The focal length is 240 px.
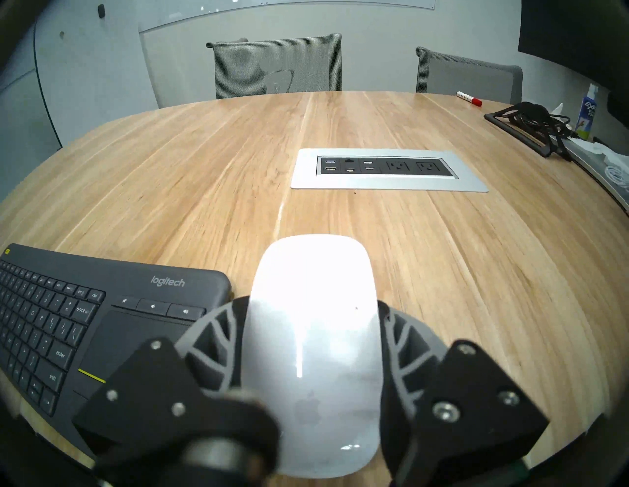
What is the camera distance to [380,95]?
26.89 inches

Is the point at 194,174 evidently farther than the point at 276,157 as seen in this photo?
No

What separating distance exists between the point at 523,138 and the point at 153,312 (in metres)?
0.65

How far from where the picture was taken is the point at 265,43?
74.7 centimetres

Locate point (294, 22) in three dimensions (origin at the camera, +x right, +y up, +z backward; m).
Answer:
(-0.147, 1.919, -1.858)

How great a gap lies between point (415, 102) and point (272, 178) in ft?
1.81

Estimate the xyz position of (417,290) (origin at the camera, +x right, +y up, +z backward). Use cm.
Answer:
(8.1, -3.9, -17.6)

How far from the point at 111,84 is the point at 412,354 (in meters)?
2.71

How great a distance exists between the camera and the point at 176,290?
157 millimetres

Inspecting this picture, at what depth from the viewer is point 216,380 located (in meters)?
0.07

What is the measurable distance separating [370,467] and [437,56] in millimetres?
1056

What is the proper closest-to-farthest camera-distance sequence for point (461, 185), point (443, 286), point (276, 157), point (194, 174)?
point (443, 286) < point (461, 185) < point (194, 174) < point (276, 157)

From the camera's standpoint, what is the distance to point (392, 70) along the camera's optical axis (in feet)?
6.82

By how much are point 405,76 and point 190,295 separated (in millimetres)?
2697

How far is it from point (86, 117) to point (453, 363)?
2.47m

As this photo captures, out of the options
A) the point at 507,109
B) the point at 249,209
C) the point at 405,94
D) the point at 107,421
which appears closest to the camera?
the point at 107,421

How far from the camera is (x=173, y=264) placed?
20.3 centimetres

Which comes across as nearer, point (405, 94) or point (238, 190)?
point (238, 190)

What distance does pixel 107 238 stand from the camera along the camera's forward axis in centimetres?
23.3

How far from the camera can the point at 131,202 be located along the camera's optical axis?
0.927 ft

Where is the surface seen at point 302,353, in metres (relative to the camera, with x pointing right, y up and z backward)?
(-0.004, -0.047, -0.096)

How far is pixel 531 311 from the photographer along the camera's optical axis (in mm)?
153

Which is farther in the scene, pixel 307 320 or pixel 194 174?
pixel 194 174
